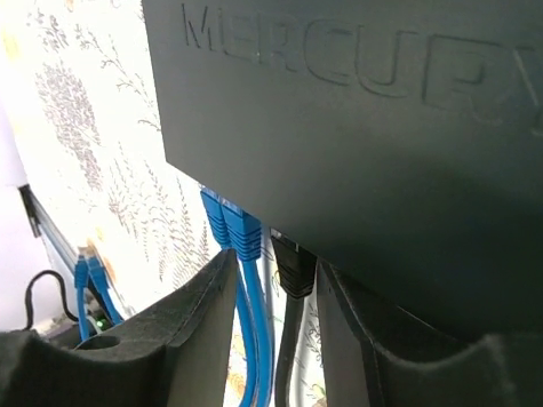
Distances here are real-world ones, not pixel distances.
how far the spot at pixel 152,185 from the spot at pixel 272,52
Roughly is fine. Use a full sentence.
Measured in 3D, the distance from the spot at pixel 152,185 to the spot at pixel 272,52 is 17cm.
depth from camera for the spot at pixel 86,145
Roughly is fine. Use a full sentence.
The camera's distance to the spot at pixel 86,145 comes out to 33cm.
Calculate the distance from the spot at pixel 388,262 to the spot at pixel 518,153. Roughly is fine. Use a full sentence.
The spot at pixel 388,262 and the spot at pixel 518,153 sit about 4cm from each other.
Say the depth of the spot at pixel 541,116. Roughly is fine. Use a full sentence.
The distance from the camera to the spot at pixel 541,116 is 6cm.
How far back from the lens is the spot at pixel 388,262? Roughly is fine. Use a full sentence.
Seen from the camera, the spot at pixel 388,262 lies at a depth of 10cm.
Find the depth of the spot at pixel 272,52. Roughly is fine. Use a full sentence.
The spot at pixel 272,52 lies at roughly 10cm from the camera.
